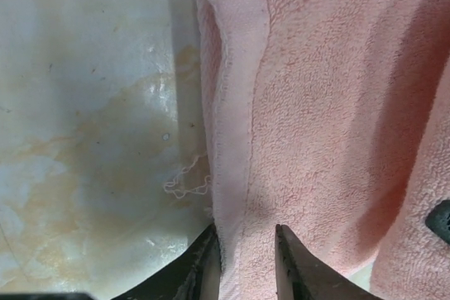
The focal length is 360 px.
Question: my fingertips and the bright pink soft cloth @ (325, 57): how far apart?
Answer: approximately 7.4 centimeters

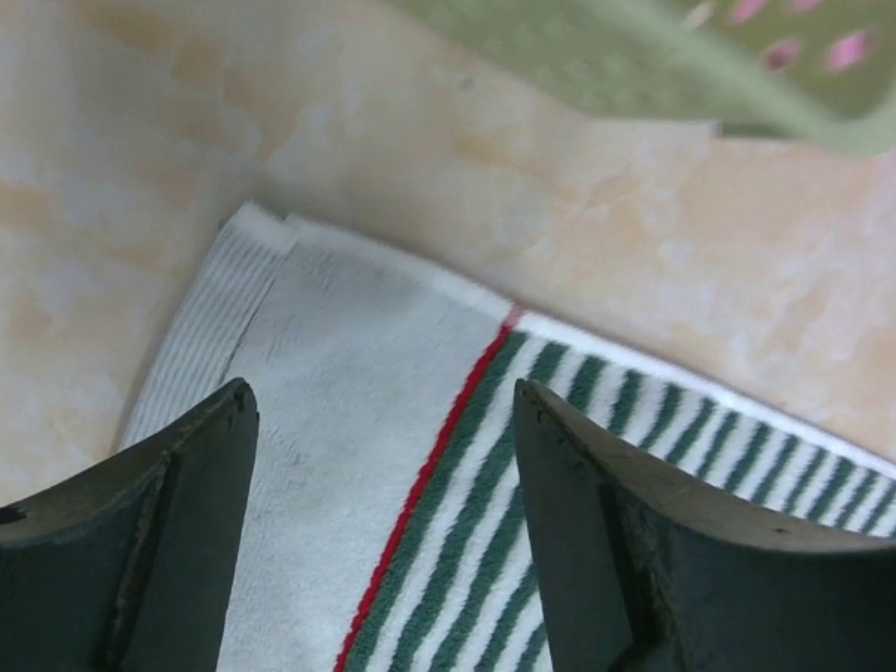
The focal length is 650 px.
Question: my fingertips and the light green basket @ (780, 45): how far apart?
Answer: approximately 11.6 centimeters

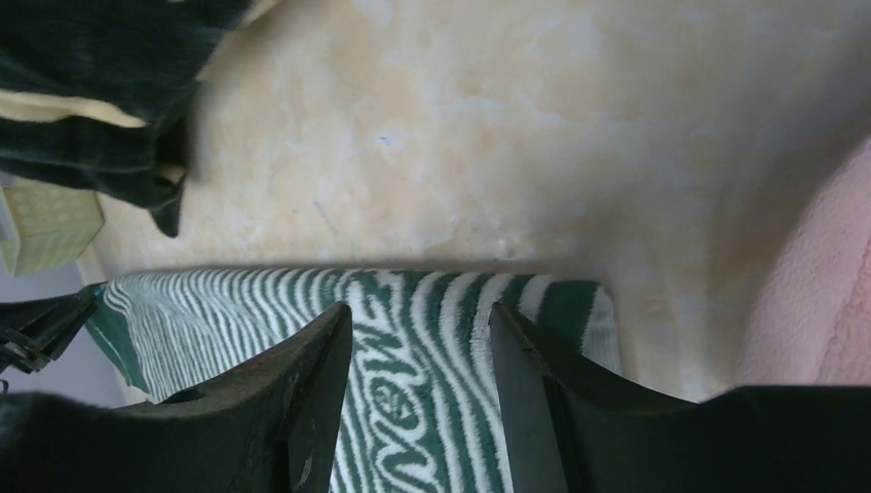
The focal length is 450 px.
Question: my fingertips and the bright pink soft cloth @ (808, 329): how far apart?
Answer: approximately 10.0 centimeters

